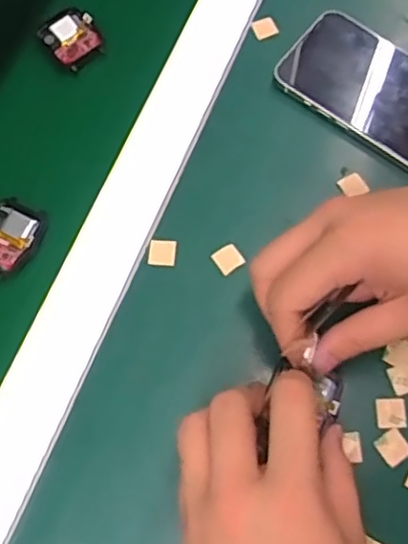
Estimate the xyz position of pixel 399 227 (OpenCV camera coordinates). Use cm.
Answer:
(9.4, -2.2, 30.0)

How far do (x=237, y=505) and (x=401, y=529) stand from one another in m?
0.111

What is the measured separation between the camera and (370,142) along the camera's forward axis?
15.55 inches

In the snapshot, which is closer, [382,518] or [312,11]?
[382,518]

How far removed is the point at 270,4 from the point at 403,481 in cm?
31.9

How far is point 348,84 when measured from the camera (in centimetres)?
40.5

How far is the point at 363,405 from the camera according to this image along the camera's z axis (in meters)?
0.353

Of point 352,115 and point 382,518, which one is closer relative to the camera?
point 382,518

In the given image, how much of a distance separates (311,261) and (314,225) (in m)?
0.023

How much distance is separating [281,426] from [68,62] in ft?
0.931

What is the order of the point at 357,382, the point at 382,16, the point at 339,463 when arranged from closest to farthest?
the point at 339,463 < the point at 357,382 < the point at 382,16

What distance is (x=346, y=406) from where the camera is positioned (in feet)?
1.160

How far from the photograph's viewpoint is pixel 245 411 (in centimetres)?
29.8

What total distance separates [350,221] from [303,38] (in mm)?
179

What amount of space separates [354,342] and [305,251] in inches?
2.11

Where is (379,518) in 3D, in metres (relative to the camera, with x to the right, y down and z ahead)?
(0.091, 0.127, 0.336)

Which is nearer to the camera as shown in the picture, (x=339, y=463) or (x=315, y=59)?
(x=339, y=463)

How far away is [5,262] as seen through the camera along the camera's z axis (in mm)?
385

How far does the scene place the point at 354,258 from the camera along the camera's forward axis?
0.963 feet

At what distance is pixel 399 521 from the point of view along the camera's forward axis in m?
0.335

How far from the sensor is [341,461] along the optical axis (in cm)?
32.5

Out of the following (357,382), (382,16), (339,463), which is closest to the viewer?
(339,463)

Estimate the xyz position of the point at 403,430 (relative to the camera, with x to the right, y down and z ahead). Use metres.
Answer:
(0.109, 0.086, 0.349)
